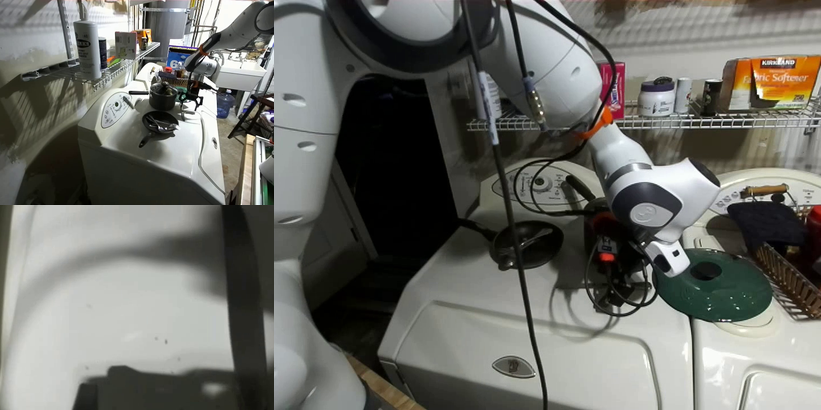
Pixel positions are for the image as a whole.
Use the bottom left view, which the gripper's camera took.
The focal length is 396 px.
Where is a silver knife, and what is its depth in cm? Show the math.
Position in the image: (244, 302)
Endpoints: (229, 336), (264, 333)
Apparent span = sqrt((264 - 229)**2 + (336 - 333)**2) = 35 px
Actual span ~ 1.7 cm
Depth = focal length * actual span / apparent span = 396 * 1.7 / 35 = 19.2 cm
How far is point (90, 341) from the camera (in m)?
0.183
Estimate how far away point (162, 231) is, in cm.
19.3
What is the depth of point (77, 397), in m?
0.139
